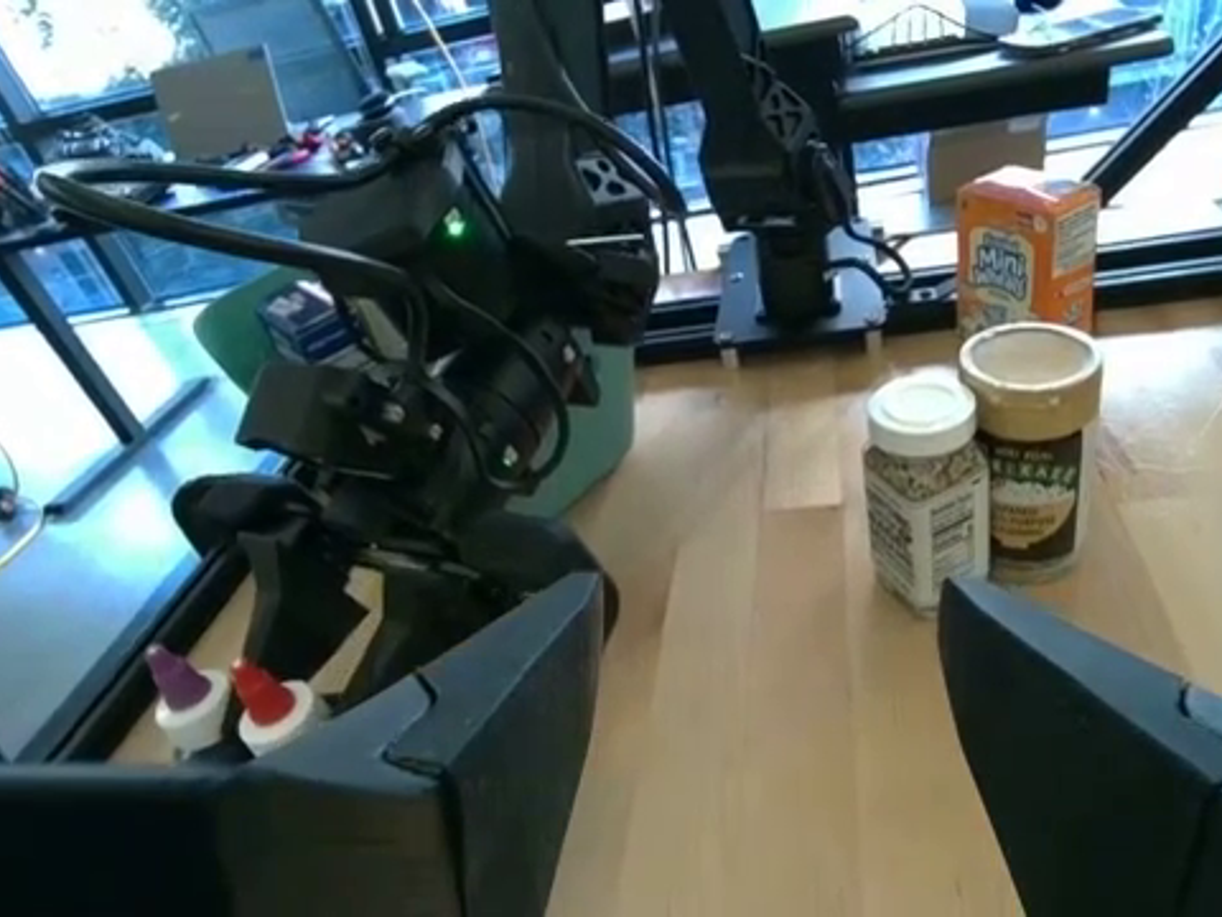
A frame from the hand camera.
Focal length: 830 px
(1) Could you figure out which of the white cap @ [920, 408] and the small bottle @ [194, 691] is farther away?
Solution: the white cap
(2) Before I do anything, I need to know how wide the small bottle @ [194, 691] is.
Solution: around 2.7 cm
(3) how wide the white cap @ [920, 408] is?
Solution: around 4.4 cm
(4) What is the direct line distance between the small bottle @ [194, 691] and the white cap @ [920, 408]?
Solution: around 30.0 cm
